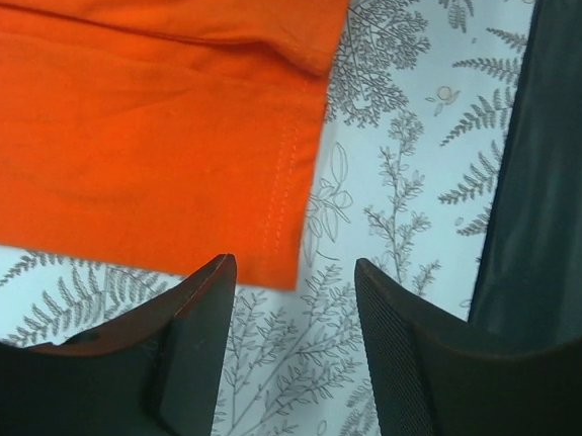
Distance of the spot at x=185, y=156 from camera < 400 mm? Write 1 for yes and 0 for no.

1

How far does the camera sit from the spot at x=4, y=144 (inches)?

7.3 in

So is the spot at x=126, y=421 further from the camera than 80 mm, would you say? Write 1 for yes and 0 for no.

0

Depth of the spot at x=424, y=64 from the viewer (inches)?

8.1 in

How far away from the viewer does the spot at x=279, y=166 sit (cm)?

19.5 cm

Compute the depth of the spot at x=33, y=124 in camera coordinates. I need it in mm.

187 mm

